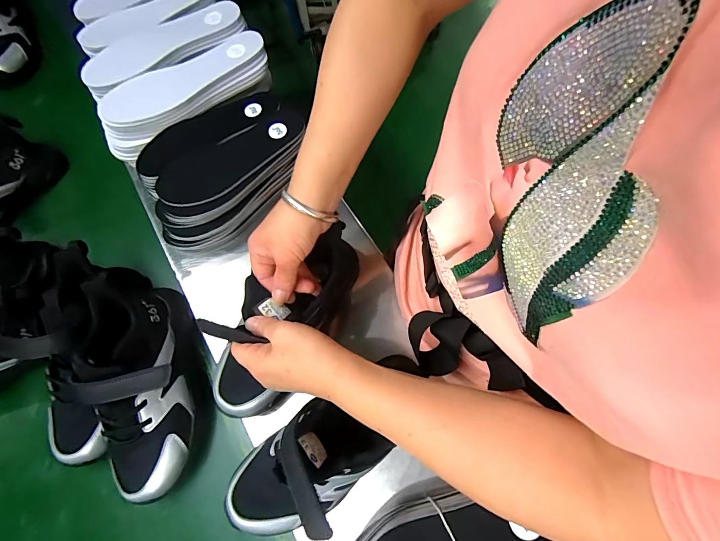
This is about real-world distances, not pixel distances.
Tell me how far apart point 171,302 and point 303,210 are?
0.767ft

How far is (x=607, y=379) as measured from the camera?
0.159m

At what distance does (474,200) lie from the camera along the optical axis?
0.228 metres

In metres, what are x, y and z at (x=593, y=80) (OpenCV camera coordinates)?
(0.094, -0.076, 0.144)

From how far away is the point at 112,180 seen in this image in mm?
549

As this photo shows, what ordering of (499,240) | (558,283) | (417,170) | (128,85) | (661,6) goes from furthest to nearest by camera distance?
(417,170), (128,85), (499,240), (558,283), (661,6)

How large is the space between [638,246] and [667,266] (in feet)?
0.042

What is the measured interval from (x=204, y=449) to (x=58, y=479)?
163 mm

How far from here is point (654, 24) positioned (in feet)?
0.404

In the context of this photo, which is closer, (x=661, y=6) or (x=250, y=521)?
(x=661, y=6)

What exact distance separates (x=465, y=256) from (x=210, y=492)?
37.3 cm

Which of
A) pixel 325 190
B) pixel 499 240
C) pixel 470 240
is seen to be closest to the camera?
pixel 499 240

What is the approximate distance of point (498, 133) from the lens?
18.4 centimetres

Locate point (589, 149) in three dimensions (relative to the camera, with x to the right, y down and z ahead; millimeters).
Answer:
(96, -51, 152)

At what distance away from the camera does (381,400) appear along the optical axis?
0.838 ft

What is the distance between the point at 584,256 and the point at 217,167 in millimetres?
431

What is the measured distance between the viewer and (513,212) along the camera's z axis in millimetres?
185

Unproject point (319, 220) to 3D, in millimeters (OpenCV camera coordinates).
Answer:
(-35, -43, 315)

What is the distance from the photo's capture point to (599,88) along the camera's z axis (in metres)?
0.143

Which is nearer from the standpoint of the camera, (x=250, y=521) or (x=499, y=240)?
(x=499, y=240)

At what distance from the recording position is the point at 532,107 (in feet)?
0.545

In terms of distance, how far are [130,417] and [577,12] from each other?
0.450m

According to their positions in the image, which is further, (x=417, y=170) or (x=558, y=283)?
(x=417, y=170)
